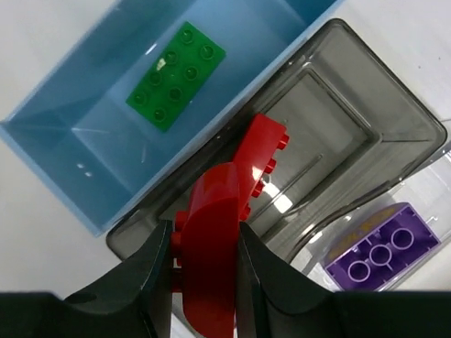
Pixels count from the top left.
Pretend the robot grabs the blue bin at (259, 3) and brings it to the purple brick at (385, 250). Does the gripper carry it left or right in the frame?
=> Right
For moving the blue bin at (259, 3) to the purple brick at (385, 250), state the direction in the image: up or down.
=> Down
Which direction in the image, down or up, should the green lego at (192, 57) be moved toward the blue bin at (259, 3)?
=> Up
Taking the purple brick at (385, 250) as the fixed target, in which direction, right or left, must the green lego at (192, 57) travel within the frame?
=> Right
Compared with 1.5cm, is the green lego at (192, 57) wider?
=> Yes
